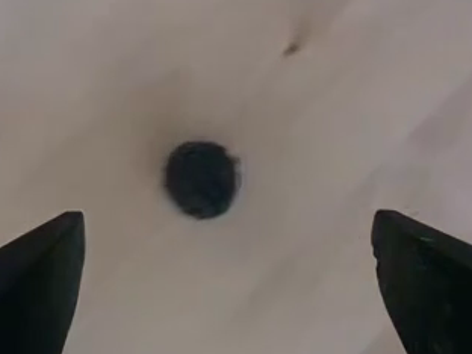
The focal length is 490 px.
Query: What's the dark round berry near 201,177's width? In cm, please. No need to be exact.
Result: 2 cm
